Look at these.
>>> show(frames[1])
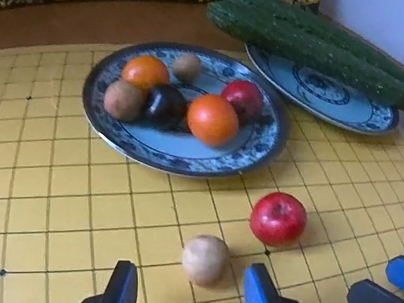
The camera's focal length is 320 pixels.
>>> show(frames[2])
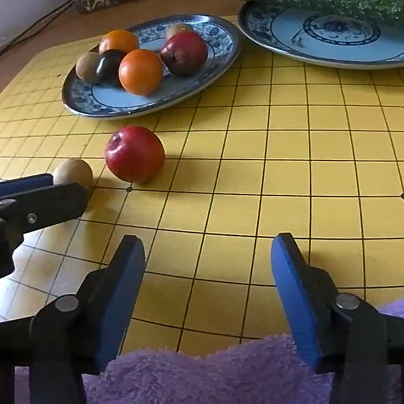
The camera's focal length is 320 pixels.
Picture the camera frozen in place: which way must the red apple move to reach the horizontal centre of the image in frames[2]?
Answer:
right
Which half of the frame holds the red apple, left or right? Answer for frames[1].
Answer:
right
